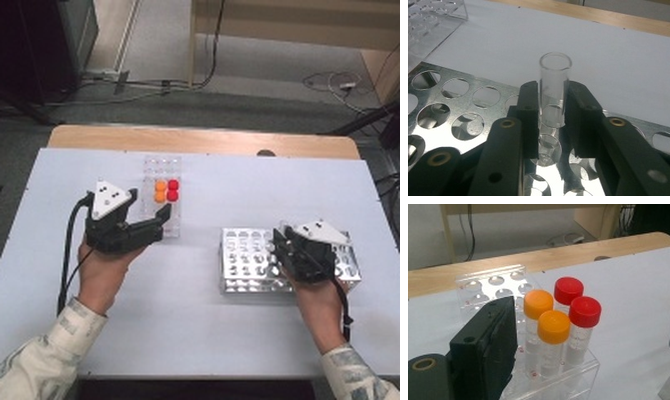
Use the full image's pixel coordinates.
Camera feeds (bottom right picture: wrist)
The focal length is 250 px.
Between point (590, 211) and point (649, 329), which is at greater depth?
Point (590, 211).
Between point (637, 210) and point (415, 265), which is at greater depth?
Point (415, 265).
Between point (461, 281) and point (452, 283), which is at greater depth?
Point (452, 283).
